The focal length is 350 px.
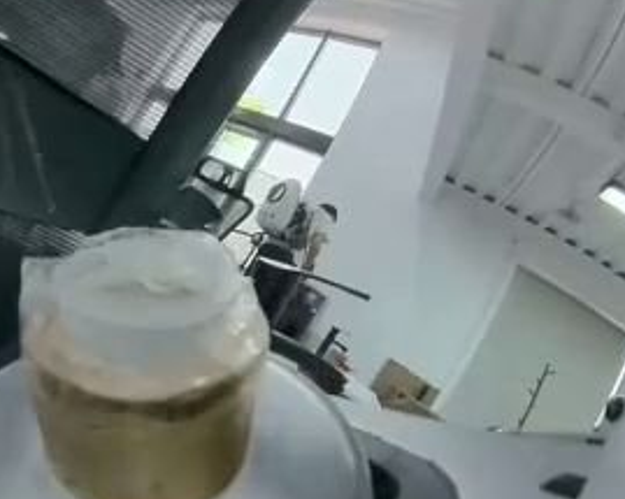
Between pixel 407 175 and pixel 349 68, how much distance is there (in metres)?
1.76

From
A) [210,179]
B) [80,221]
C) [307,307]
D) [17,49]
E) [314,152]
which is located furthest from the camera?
[314,152]

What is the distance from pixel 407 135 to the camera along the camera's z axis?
13.437 feet

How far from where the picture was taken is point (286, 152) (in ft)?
14.85

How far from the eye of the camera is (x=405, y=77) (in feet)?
13.85

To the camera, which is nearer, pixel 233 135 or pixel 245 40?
pixel 245 40

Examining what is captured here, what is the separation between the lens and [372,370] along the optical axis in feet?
12.25

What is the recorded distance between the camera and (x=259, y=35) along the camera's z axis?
0.22m

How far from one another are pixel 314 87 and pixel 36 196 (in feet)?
16.35

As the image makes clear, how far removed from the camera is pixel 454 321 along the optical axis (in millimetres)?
3706

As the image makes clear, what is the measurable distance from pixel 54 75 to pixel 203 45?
0.11 m

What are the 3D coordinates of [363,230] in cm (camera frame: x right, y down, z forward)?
(54.1, -19.3, 399.1)

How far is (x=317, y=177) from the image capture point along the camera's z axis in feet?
13.71

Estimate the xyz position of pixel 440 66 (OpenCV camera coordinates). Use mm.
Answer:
(1633, -2066, 4162)

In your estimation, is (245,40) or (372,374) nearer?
(245,40)

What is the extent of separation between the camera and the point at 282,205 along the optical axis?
267.4 centimetres

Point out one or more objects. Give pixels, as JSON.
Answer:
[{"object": "bottle", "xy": [142, 400]}]

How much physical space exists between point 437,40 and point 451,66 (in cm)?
264.4
